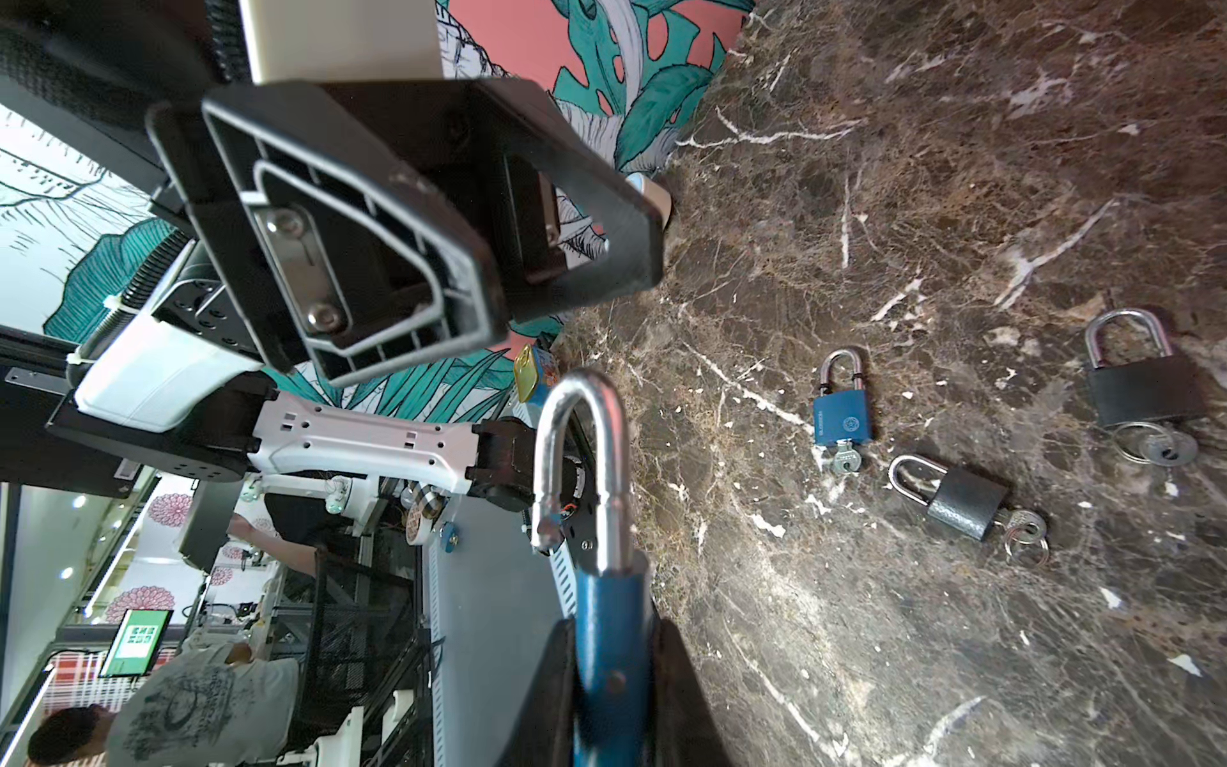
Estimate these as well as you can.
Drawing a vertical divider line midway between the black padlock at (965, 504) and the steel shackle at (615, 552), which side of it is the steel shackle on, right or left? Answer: left
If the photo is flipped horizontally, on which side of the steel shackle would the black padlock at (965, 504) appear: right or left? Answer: left
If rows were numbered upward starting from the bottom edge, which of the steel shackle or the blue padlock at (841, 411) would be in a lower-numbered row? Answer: the steel shackle
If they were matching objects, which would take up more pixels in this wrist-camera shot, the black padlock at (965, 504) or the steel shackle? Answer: the steel shackle
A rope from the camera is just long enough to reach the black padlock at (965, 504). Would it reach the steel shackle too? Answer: yes
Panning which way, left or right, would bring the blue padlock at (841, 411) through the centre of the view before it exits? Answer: right
